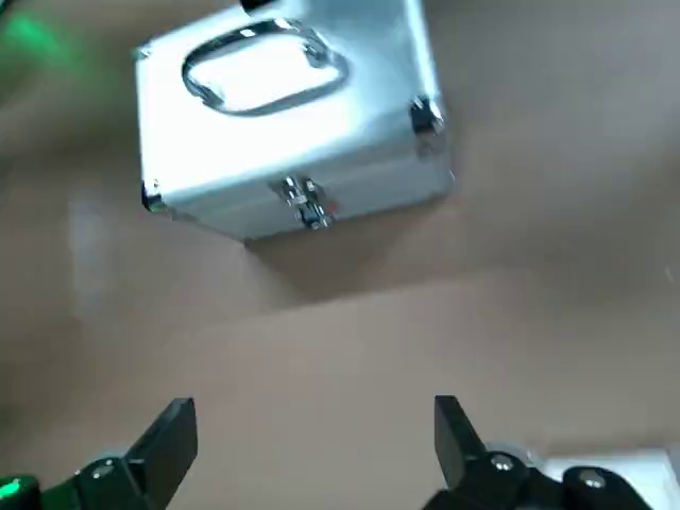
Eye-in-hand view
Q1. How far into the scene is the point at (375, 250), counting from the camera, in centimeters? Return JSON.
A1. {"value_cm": 43}

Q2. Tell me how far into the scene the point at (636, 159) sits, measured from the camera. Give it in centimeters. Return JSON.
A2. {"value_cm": 37}

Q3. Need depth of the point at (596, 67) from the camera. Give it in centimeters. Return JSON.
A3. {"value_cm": 39}

